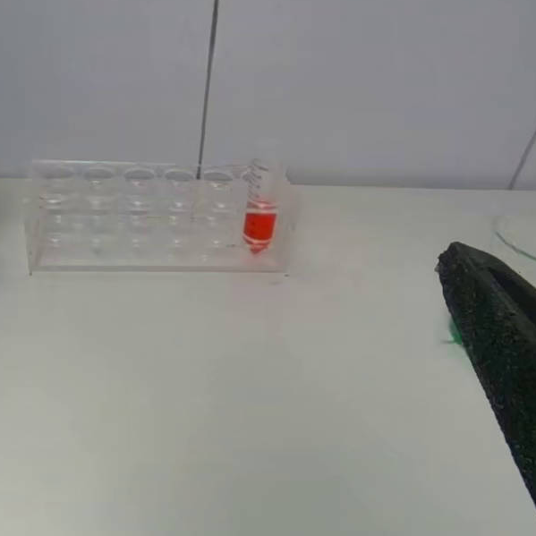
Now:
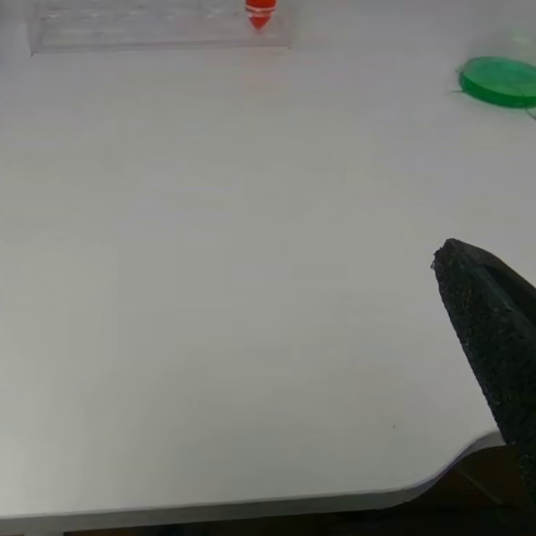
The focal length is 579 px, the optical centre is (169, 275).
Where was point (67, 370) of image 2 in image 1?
out of view
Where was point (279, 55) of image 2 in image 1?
[275, 284]
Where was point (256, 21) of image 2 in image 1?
[254, 249]
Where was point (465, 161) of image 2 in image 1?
[463, 435]
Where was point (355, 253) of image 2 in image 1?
out of view
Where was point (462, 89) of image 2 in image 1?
[454, 336]
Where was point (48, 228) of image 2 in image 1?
[39, 520]
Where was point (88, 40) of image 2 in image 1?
[87, 263]
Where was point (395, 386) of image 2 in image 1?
out of view
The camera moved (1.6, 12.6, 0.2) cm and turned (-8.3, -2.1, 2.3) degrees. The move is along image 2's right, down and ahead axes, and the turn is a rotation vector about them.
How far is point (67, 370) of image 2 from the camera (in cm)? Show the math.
In image 1: out of view, so can't triangulate
Depth ≈ 28.8 cm
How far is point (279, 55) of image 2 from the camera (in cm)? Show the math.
In image 1: (275, 284)
Lens distortion: small
With the camera's turn undone = (275, 284) rotated by (8.3, 2.1, -2.3) degrees = (297, 195)
Shift in y = 195 − 55 = 140 px
Pixels from centre = 195 − 275 = -80 px
Depth = (focal length × move down − pixels from centre × move ahead) / shift = (579 × 12.6 − (-80) × 0.2) / 140 = (7295.4 − (-16)) / 140 = 7311.4 / 140 = 52.2 cm
